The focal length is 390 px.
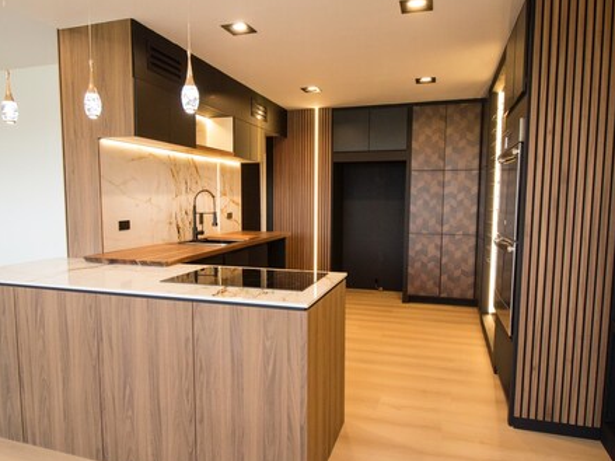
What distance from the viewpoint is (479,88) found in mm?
4484

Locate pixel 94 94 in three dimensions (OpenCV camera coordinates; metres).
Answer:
(-1.09, -0.69, 2.05)

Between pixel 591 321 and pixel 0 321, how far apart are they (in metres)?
3.34

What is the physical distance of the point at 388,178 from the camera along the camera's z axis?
5.98 m

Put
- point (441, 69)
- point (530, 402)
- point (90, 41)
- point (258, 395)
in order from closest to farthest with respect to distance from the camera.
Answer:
point (258, 395), point (530, 402), point (90, 41), point (441, 69)

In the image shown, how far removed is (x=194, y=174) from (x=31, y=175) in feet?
6.02

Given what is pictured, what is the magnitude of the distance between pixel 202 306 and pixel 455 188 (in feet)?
13.7

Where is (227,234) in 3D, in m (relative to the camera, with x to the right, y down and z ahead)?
(-0.95, 0.05, 4.74)

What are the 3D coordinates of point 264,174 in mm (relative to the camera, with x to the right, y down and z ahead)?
(-636, -819, 5821)

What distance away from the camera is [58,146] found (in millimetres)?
4298

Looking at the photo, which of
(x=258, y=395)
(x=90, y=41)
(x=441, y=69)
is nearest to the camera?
(x=258, y=395)

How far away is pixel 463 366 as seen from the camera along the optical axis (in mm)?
3305

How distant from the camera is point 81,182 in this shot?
10.0ft

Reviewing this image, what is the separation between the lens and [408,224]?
17.4ft

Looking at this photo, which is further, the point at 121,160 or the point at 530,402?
the point at 121,160

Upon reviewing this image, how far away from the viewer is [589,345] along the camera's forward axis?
2261 mm

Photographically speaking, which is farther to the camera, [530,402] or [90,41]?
[90,41]

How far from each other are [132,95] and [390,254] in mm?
4278

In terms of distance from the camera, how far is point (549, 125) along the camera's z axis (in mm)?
2271

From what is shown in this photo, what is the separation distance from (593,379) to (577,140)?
4.51 ft

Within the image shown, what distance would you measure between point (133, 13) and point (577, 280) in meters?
3.27

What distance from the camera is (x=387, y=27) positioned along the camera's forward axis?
113 inches

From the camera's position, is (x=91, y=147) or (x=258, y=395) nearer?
(x=258, y=395)
